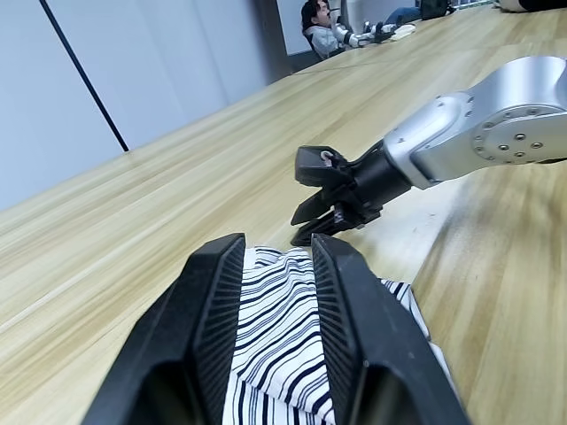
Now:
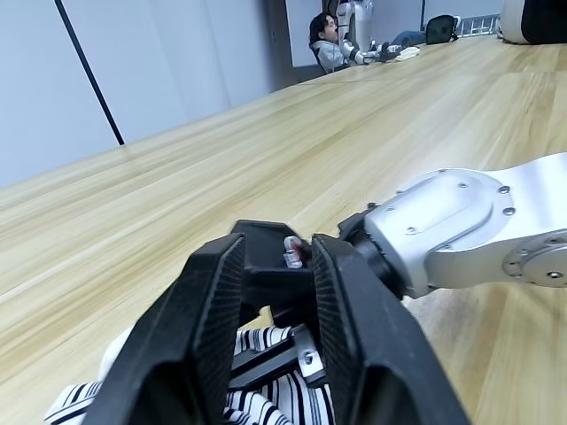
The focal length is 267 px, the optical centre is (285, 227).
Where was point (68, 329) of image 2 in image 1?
[100, 328]
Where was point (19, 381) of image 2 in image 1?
[60, 378]
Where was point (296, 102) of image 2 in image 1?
[293, 93]
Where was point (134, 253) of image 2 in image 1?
[152, 255]
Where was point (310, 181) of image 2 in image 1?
hidden
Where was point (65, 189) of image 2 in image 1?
[79, 199]
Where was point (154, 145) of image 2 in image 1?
[158, 149]
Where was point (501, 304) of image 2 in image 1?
[500, 276]
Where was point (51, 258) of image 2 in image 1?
[76, 266]
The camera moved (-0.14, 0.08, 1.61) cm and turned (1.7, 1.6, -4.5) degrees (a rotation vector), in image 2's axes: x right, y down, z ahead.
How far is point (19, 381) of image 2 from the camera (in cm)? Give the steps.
In image 1: (60, 378)
Lens distortion: too large to triangulate
Depth ≈ 21.7 cm
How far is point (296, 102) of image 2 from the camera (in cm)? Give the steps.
In image 1: (293, 93)
Lens distortion: small
Corrected for the turn = (293, 93) rotated by (-1.7, -1.6, 4.5) degrees = (296, 104)
Disparity in y = 104 − 102 = 2 px, too small to triangulate
Depth ≈ 102.3 cm
